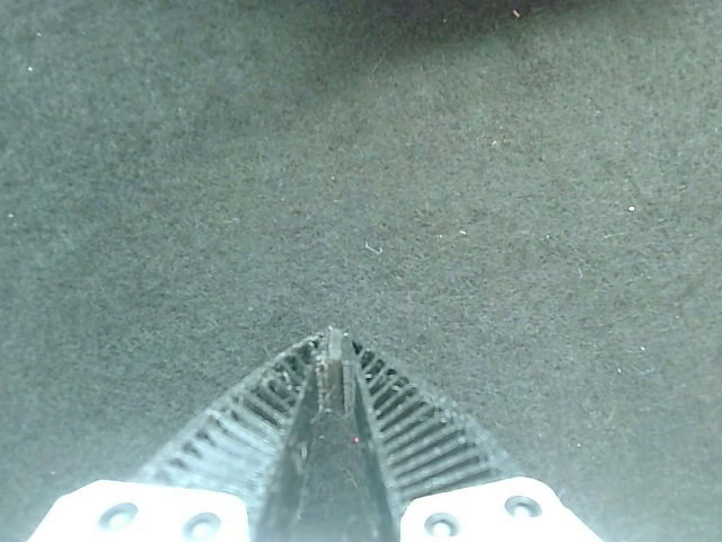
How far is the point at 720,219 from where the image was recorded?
14.5cm

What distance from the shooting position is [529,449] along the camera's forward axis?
0.472 feet

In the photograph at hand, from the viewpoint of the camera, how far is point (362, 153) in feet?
0.504
